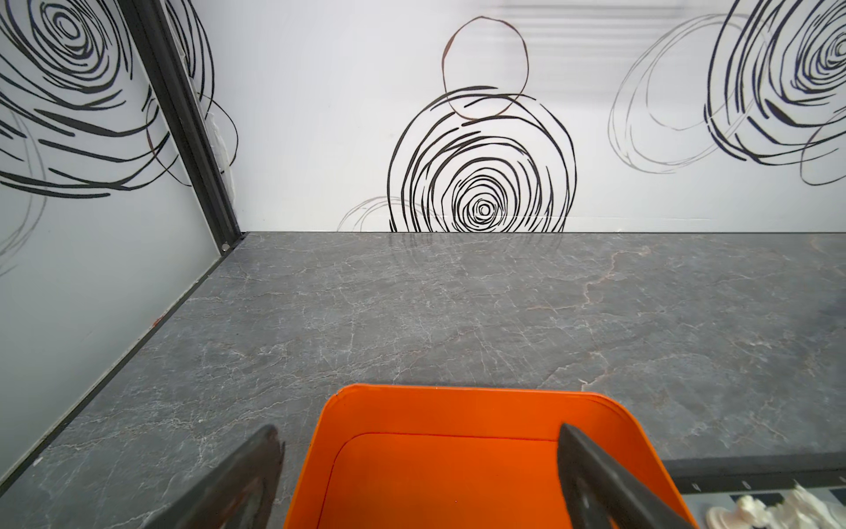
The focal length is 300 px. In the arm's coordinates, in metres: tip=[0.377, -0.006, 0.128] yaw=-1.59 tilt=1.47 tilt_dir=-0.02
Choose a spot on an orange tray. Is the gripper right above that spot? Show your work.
Orange tray: at (418, 456)
Where the gripper would land: below the picture
Error right in the picture ≈ 0.001 m
Error up in the picture ≈ 0.055 m
Picture right, in the arm's axes = (cos(yaw), sin(yaw)) = (cos(-1.59), sin(-1.59)) = (-0.019, -1.000)
Picture up, in the arm's axes = (-sin(yaw), cos(yaw)) = (1.000, -0.019)
Move = error right · picture right + error up · picture up = 0.001 · (-0.019, -1.000) + 0.055 · (1.000, -0.019) = (0.055, -0.002) m
Target = tip + move = (0.377, -0.006) + (0.055, -0.002) = (0.432, -0.008) m
Length of the move = √(0.055² + (-0.002)²) = 0.055 m
Lined up (within 0.02 m)? 0.055 ≥ 0.02, so no
